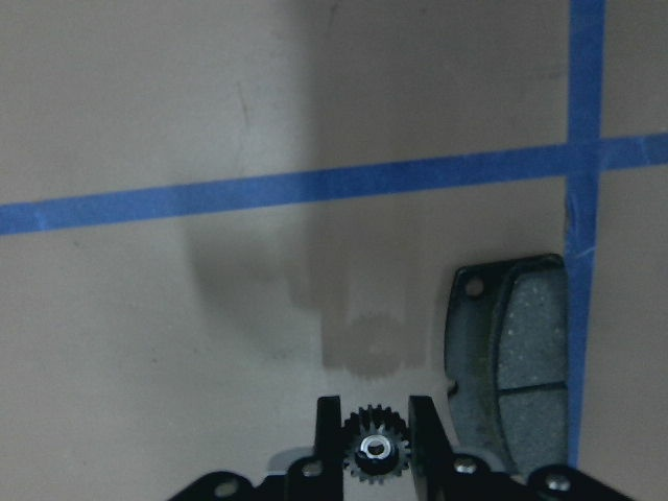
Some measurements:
Is the small black bearing gear @ (374, 451) more distant from the camera than 300 mm? Reply YES or NO. Answer: NO
By how much does the camera's distance to the surface at (89, 462) exceed its distance to the surface at (425, 165)? Answer: I'd say 37 mm.
which is deeper the surface at (508, 24) or the surface at (351, 342) Answer: The farther one is the surface at (351, 342).
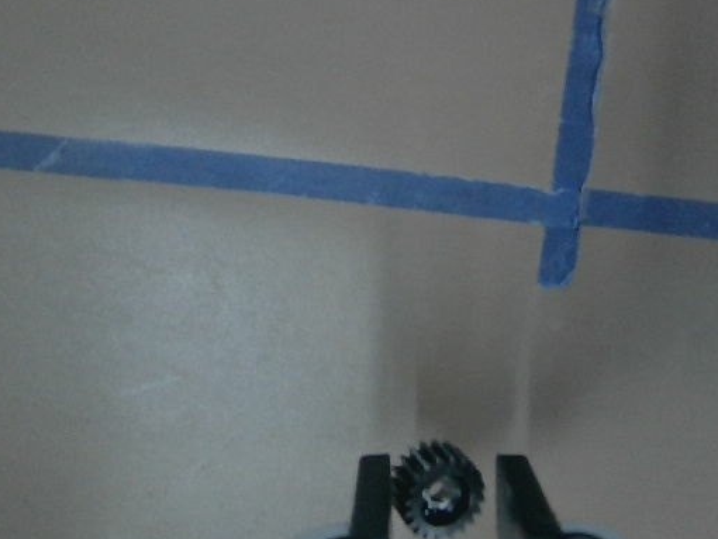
Is the surface at (362, 41) more distant from the camera than 100 mm? Reply YES or NO. Answer: YES
